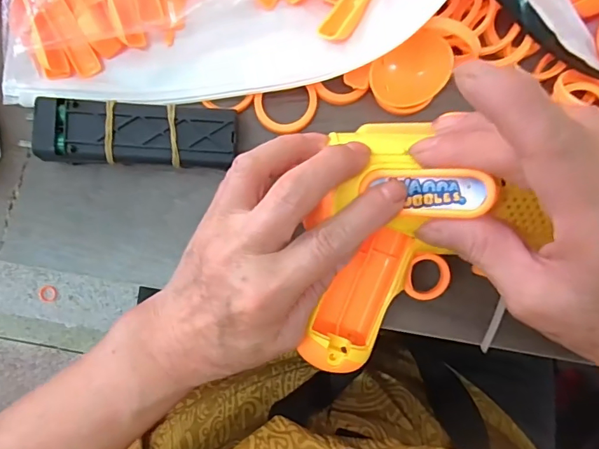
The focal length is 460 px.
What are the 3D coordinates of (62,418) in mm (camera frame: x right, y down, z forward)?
(-119, 97, 208)

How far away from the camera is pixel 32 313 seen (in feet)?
3.17

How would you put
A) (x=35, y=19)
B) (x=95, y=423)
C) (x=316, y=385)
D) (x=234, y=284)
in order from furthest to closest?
(x=316, y=385)
(x=35, y=19)
(x=95, y=423)
(x=234, y=284)

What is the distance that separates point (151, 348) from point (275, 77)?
0.16 metres

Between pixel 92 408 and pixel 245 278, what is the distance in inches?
4.27

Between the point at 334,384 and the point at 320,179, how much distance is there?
16.0cm

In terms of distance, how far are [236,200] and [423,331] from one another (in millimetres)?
139

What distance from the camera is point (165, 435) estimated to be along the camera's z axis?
1.075 ft

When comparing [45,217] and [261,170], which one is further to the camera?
[45,217]

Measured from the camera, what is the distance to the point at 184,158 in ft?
0.81

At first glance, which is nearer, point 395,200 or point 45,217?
point 395,200

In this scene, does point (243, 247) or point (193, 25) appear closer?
point (243, 247)

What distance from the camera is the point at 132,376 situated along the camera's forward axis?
211 mm

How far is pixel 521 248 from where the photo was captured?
18.8 centimetres

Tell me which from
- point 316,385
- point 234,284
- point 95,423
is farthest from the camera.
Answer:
point 316,385

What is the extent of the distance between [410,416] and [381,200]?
17.0cm

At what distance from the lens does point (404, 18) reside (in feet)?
0.82

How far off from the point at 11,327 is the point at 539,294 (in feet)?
3.63

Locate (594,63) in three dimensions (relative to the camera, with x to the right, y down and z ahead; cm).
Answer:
(15.2, -8.2, 27.2)

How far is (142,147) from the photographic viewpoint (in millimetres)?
243

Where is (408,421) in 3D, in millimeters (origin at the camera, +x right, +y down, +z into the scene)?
(69, 127, 290)

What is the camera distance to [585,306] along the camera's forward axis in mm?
173

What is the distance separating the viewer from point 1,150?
256mm
